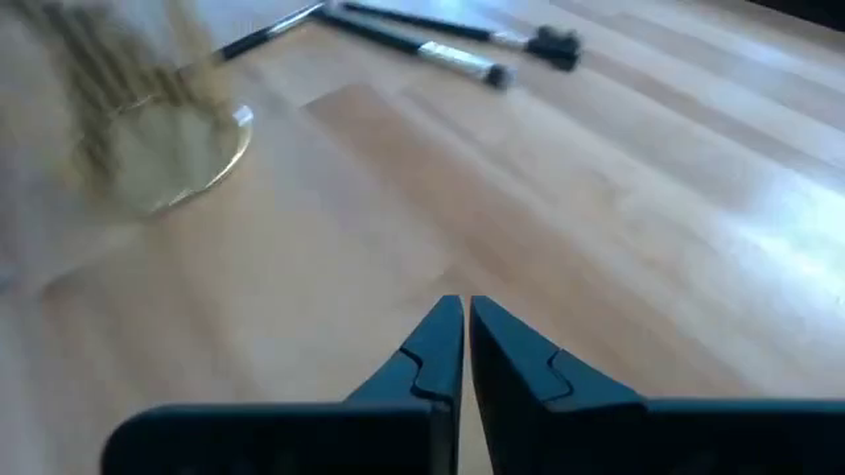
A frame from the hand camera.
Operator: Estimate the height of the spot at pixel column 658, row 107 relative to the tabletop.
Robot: It's 0.0 cm up.
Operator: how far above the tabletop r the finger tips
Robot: I'd estimate 3.0 cm.
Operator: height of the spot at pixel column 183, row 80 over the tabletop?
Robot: It's 3.3 cm up.
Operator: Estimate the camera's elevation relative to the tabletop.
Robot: The camera is at 12.8 cm.
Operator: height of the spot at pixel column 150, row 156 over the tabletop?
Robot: Its height is 1.8 cm.
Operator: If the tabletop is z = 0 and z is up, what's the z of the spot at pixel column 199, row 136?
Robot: Its height is 1.6 cm.
